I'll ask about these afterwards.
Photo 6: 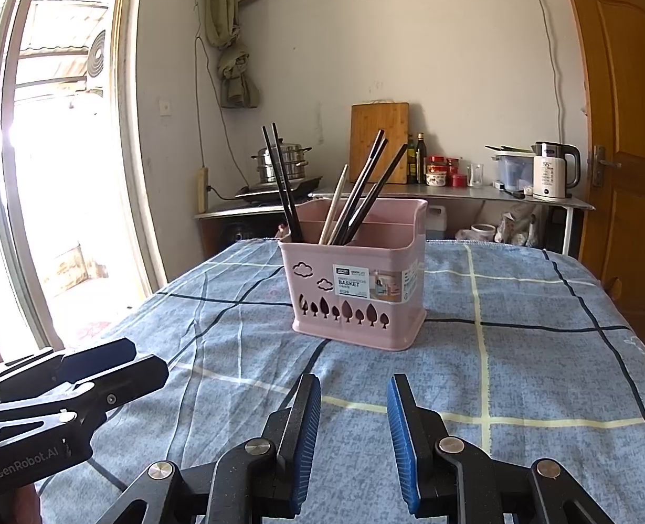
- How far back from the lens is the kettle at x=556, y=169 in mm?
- From where the picture was taken, the kettle at x=556, y=169 is about 955 mm away.
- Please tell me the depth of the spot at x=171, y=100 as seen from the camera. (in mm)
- The depth of the spot at x=171, y=100 is 1321 mm.
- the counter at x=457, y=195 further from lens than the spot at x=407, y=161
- Nope.
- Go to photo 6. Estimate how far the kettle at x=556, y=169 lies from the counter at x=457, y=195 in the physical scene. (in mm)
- The actual distance between the counter at x=457, y=195 and the kettle at x=556, y=169 is close to 422 mm.
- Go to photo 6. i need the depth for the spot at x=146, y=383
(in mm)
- Looking through the camera, the spot at x=146, y=383 is about 139 mm away.
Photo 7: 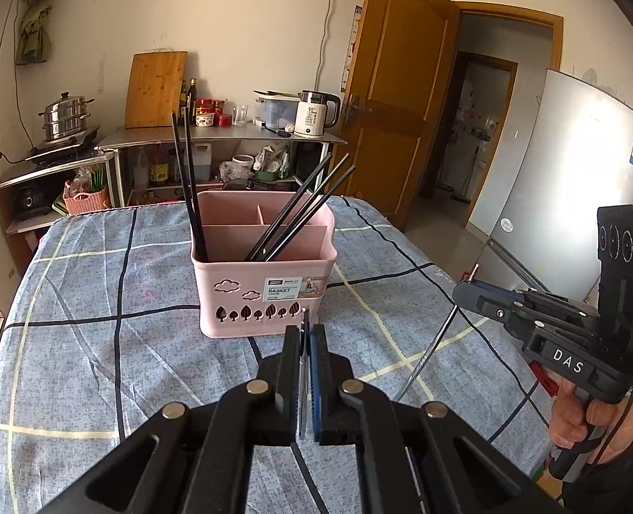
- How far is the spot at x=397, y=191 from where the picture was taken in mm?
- The z-distance from the camera to the spot at x=397, y=191 is 1843 mm.
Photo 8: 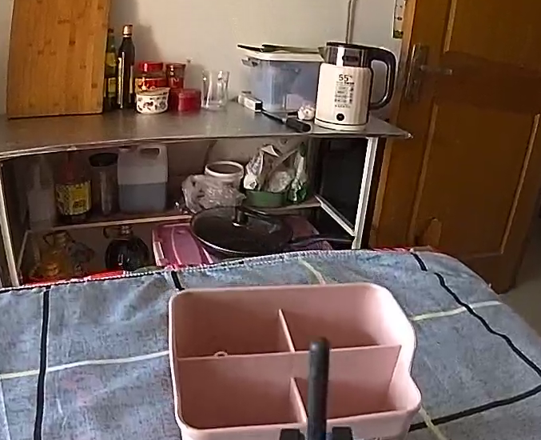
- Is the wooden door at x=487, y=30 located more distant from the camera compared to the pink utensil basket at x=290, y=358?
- Yep.
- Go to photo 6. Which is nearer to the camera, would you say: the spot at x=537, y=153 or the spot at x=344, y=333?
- Weighing the spot at x=537, y=153 against the spot at x=344, y=333 for camera distance, the nearer is the spot at x=344, y=333.
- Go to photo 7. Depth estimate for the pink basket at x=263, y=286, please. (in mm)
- The pink basket at x=263, y=286 lies at roughly 266 mm from the camera.
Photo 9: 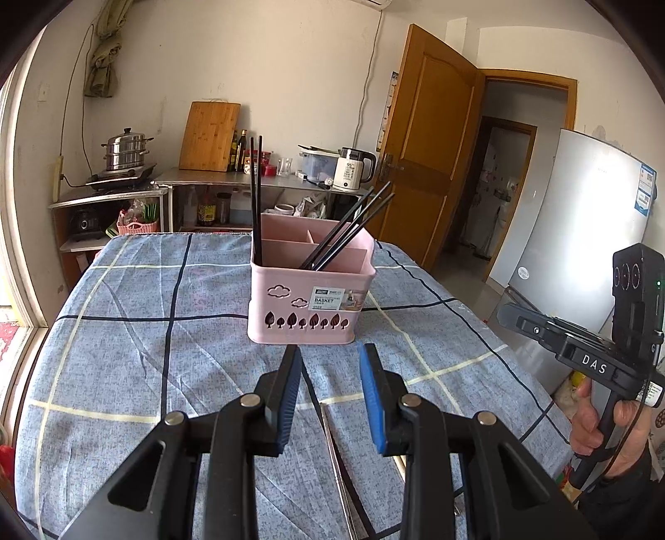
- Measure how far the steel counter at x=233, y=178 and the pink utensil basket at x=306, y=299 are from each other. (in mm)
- Measured in 3D, the distance from the steel counter at x=233, y=178 to the pink utensil basket at x=306, y=299 is 1105 mm.
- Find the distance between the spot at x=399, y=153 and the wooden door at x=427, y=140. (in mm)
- The 3D distance between the spot at x=399, y=153 and the wooden door at x=427, y=140 comes to 251 mm.
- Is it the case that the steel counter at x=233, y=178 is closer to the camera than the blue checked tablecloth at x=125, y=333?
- Nope.
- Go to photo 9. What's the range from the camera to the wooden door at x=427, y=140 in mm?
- The wooden door at x=427, y=140 sits 1365 mm from the camera.
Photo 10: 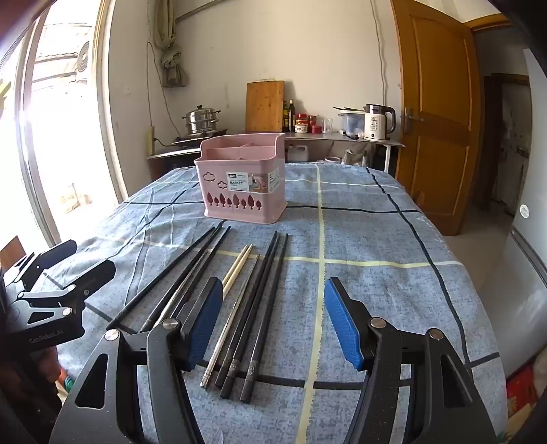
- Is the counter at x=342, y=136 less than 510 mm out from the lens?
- Nope.
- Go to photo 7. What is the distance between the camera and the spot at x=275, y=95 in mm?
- The depth of the spot at x=275, y=95 is 1206 mm.
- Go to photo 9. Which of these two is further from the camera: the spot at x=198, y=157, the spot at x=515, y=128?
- Between the spot at x=198, y=157 and the spot at x=515, y=128, the more distant from the lens is the spot at x=515, y=128.
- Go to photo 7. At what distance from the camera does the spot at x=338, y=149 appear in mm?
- The range from the camera to the spot at x=338, y=149 is 1430 mm.
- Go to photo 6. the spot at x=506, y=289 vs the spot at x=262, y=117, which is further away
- Of the spot at x=506, y=289 and the spot at x=262, y=117, the more remote from the camera is the spot at x=262, y=117.
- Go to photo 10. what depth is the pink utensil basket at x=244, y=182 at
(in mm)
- The distance from the camera to the pink utensil basket at x=244, y=182 is 326 mm.
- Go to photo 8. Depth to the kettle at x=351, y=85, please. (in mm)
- The camera is separated from the kettle at x=351, y=85 by 1258 mm.
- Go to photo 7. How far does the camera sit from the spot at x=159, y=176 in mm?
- Measured from the camera, the spot at x=159, y=176 is 1238 mm away.
